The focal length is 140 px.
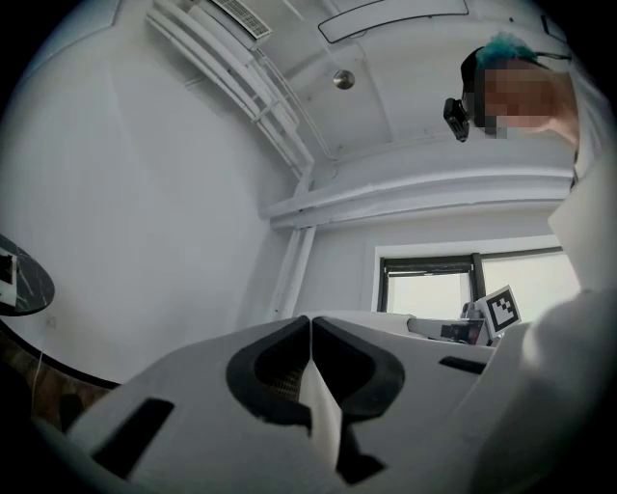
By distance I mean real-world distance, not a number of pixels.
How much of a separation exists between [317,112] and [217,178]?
5.194ft

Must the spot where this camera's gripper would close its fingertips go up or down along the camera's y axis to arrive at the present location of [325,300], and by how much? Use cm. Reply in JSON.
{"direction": "down", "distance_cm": 44.5}

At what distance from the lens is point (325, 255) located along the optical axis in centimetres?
151.1

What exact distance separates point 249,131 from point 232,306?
206.7 cm

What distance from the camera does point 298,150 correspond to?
1.559m

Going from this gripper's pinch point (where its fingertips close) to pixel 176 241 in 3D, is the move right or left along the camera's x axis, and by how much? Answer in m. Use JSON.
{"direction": "left", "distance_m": 1.061}

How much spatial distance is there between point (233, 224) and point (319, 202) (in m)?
0.877

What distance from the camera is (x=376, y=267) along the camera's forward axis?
1.255 metres

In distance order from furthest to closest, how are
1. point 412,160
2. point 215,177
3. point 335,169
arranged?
1. point 335,169
2. point 412,160
3. point 215,177

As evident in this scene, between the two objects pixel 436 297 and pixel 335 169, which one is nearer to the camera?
pixel 436 297

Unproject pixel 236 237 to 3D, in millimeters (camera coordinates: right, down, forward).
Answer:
(-737, -80, 1387)

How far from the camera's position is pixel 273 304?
4.247 feet

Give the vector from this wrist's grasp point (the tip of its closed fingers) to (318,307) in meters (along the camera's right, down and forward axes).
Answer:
(0.078, 0.511, 1.161)

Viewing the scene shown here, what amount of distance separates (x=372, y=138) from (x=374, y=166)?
0.585 m

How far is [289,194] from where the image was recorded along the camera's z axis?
6.890ft

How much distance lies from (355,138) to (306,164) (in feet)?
2.869

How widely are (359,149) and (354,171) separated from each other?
1.922ft

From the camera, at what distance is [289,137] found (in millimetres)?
1426

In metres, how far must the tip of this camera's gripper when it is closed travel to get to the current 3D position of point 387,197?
1.197

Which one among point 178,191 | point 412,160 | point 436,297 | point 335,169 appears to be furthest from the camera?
point 335,169

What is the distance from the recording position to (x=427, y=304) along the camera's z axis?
1.071 meters

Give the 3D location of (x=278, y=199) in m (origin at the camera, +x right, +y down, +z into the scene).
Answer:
(-0.421, -0.630, 1.895)

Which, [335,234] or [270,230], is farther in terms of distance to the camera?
[270,230]

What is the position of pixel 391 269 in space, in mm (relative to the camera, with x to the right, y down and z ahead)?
(834, 242, 1346)

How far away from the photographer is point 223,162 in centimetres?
125.0

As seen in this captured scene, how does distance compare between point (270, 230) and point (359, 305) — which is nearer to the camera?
point (359, 305)

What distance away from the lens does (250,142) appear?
1520 millimetres
